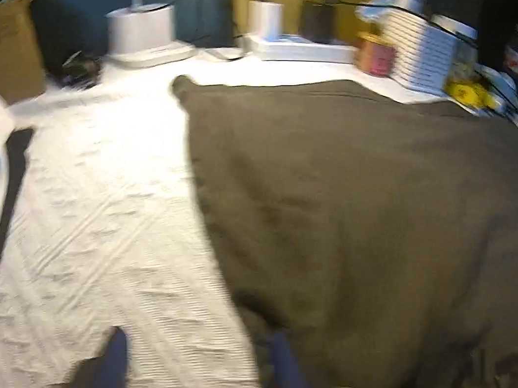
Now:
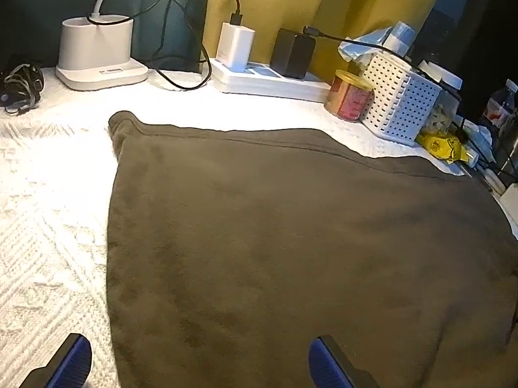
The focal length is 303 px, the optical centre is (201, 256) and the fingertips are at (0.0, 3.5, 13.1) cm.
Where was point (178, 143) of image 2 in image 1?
[232, 97]
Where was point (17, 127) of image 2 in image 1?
[86, 96]
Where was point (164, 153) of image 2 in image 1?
[221, 106]
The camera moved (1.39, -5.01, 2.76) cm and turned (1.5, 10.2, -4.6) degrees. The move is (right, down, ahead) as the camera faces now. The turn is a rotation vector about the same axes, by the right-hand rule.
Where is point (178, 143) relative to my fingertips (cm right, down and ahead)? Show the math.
Match in image 1: (232, 97)
Lens distortion: too large to triangulate
Estimated depth ~ 21.9 cm
Right of the camera ~ -1.7 cm
Down from the camera ~ -8.6 cm
Offset = (right, down, depth) - fingertips = (-1.7, -8.6, 21.9) - (0.0, 3.5, 13.1) = (-1.7, -12.1, 8.8) cm
Between the fingers? no
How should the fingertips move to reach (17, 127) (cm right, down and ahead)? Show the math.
Match in image 1: (86, 96)
Lens distortion: too large to triangulate
Estimated depth ~ 20.7 cm
Right of the camera ~ -15.8 cm
Down from the camera ~ -11.1 cm
Offset = (right, down, depth) - fingertips = (-15.8, -11.1, 20.7) - (0.0, 3.5, 13.1) = (-15.8, -14.6, 7.6) cm
Between the fingers? no
